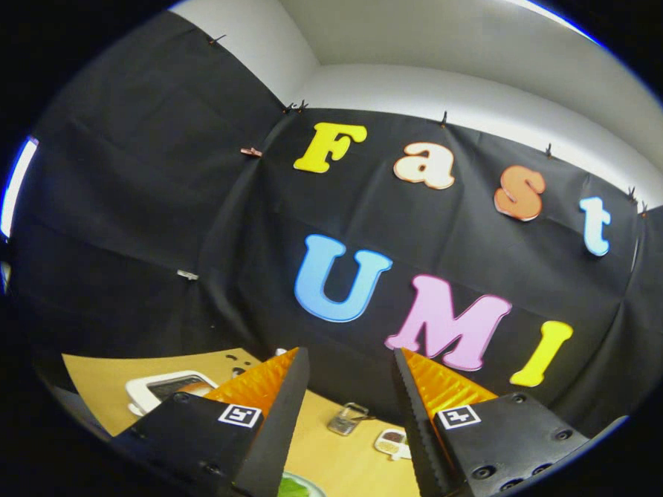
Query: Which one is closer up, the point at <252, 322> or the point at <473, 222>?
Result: point at <473, 222>
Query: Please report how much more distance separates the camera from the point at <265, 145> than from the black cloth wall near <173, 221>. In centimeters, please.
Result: 29.7
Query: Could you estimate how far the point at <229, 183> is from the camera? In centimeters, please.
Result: 104.5
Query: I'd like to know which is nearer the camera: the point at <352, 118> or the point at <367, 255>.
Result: point at <367, 255>
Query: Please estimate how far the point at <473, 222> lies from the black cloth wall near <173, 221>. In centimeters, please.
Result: 112.9
